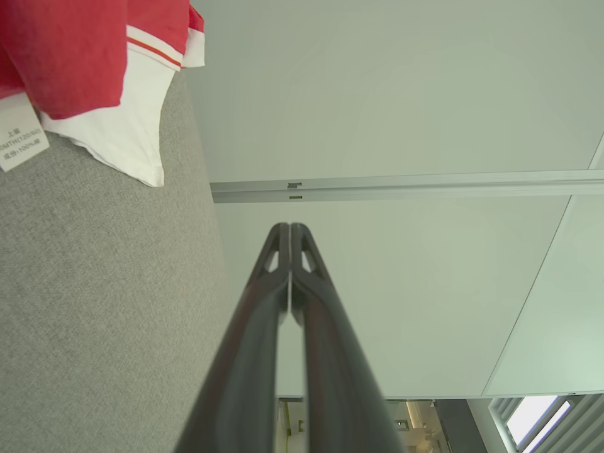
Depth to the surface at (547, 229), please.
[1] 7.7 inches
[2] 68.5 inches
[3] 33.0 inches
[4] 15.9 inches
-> 3
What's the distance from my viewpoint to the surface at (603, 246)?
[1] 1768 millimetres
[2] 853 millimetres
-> 2
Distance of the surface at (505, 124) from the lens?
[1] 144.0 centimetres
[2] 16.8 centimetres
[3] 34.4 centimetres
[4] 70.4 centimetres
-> 4
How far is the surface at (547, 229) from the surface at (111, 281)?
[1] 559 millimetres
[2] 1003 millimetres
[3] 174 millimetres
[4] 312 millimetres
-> 2
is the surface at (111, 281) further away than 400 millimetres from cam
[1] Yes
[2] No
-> 2
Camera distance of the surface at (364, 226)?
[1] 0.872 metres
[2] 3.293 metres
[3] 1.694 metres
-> 1
